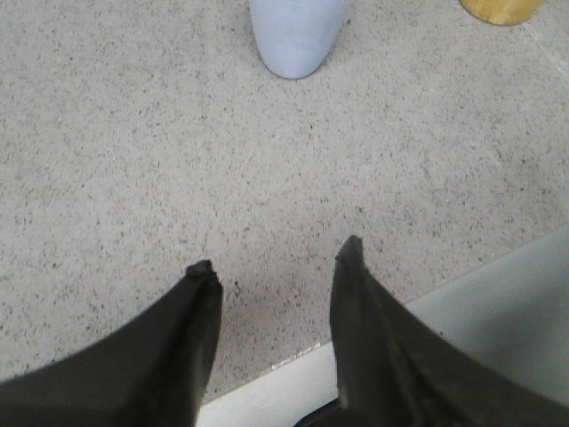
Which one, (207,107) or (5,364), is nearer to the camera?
(5,364)

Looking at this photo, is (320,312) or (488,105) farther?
(488,105)

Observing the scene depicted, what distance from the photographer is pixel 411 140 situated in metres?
0.364

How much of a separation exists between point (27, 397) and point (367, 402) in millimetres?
64

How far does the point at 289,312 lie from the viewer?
0.308 meters

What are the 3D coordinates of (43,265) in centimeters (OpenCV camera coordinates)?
(-17.1, 5.1, 31.1)

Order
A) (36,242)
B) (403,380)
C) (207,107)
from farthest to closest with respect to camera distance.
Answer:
(207,107)
(36,242)
(403,380)

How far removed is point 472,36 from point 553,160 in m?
0.134

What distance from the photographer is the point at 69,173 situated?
0.337m

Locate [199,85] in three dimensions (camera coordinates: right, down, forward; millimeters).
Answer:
(-73, -92, 372)

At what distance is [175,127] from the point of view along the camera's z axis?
1.169ft

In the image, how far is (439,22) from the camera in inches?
16.16

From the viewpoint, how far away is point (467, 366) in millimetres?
73

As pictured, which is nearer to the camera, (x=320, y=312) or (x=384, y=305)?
(x=384, y=305)

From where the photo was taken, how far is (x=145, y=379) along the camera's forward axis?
0.217 ft

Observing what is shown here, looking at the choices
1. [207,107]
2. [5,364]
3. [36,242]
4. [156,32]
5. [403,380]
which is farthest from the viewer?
[156,32]

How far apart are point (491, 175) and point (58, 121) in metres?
0.352

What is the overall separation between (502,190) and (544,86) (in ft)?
0.378

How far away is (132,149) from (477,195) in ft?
0.908

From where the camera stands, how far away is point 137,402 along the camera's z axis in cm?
6.2

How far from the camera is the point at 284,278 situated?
1.038 feet

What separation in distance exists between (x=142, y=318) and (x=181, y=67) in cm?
32.6

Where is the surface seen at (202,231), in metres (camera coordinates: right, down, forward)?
(-0.062, 0.028, 0.326)
